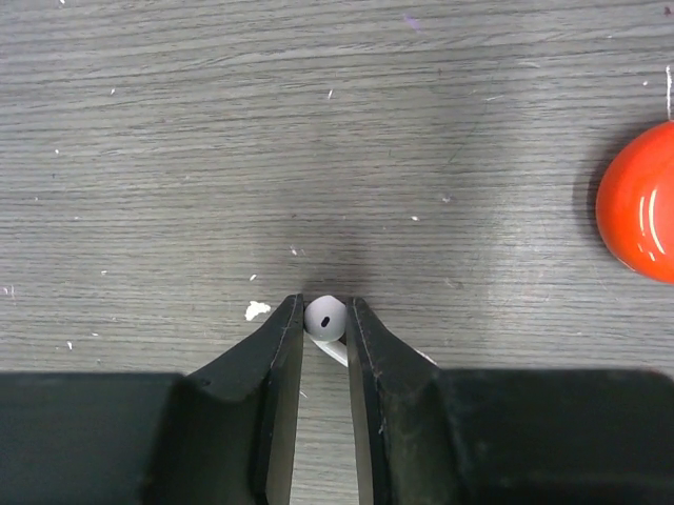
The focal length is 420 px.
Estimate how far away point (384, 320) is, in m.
0.150
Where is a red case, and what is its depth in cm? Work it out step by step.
Pixel: (642, 205)
Edge pixels: (634, 139), (634, 270)
Size in pixels = 270 - 139 = 131 px
Actual size ≈ 3.9 cm
Depth = focal length · actual size / size in pixels = 420 · 3.9 / 131 = 12.5 cm
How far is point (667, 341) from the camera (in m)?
0.138
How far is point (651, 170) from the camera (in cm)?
11.6
